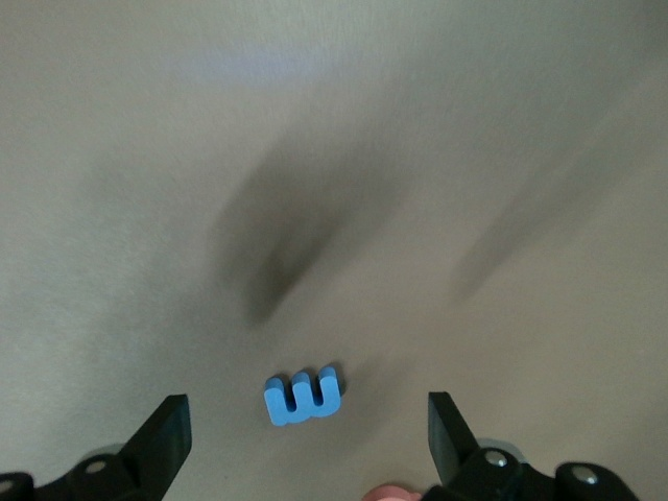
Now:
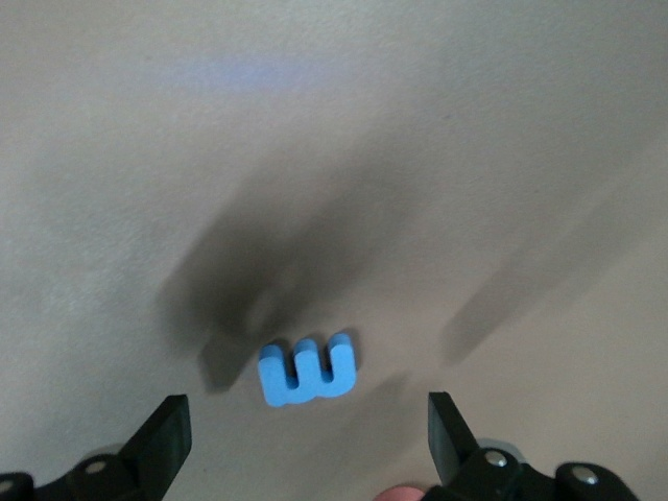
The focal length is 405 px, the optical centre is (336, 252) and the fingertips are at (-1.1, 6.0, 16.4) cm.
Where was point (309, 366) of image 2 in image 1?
[303, 394]
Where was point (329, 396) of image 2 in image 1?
[321, 415]
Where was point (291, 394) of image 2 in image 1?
[291, 415]
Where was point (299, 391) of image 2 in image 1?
[297, 413]
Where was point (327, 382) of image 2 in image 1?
[318, 405]
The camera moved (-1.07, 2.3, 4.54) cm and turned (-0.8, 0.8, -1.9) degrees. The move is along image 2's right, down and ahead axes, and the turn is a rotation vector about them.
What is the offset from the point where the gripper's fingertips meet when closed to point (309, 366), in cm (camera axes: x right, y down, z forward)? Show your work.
In image 1: (303, 394)
Lens distortion: small
Corrected for the turn = (303, 394) rotated by (0.8, -0.8, 1.9) degrees = (293, 387)
Disparity in y = 387 − 366 = 21 px
Pixels from centre = 387 − 252 = 135 px
Depth = (focal length × move down − pixels from centre × move ahead) ÷ disparity = (405 × 2.3 − 135 × 4.54) ÷ 21 = (931.5 − 612.9) ÷ 21 = 318.6 ÷ 21 = 15.2 cm
Right of the camera = (x − centre x) × depth ÷ focal length = (309 − 336) × 15.2 ÷ 405 = -1.0 cm
Down from the camera = (y − centre y) × depth ÷ focal length = (366 − 252) × 15.2 ÷ 405 = 4.3 cm
Offset = (right, down, depth) − fingertips = (-1.0, 4.3, 15.2) − (-1.1, 6.0, 16.4) = (0.1, -1.7, -1.2) cm
Is that point where the fingertips would close? no
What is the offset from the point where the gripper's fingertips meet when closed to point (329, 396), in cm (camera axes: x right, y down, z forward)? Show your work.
In image 1: (321, 415)
Lens distortion: small
Corrected for the turn = (321, 415) rotated by (0.8, -0.8, 1.9) degrees = (310, 408)
Disparity in x = 310 − 329 = -19 px
Pixels from centre = 310 − 336 = -26 px
Depth = (focal length × move right − pixels from centre × move ahead) ÷ disparity = (405 × (-1.07) − (-26) × 4.54) ÷ (-19) = (-433.35 − (-118.04)) ÷ (-19) = -315.31 ÷ (-19) = 16.6 cm
Right of the camera = (x − centre x) × depth ÷ focal length = (329 − 336) × 16.6 ÷ 405 = -0.3 cm
Down from the camera = (y − centre y) × depth ÷ focal length = (396 − 252) × 16.6 ÷ 405 = 5.9 cm
Offset = (right, down, depth) − fingertips = (-0.3, 5.9, 16.6) − (-1.1, 6.0, 16.4) = (0.8, -0.1, 0.2) cm
Is that point where the fingertips would close? yes
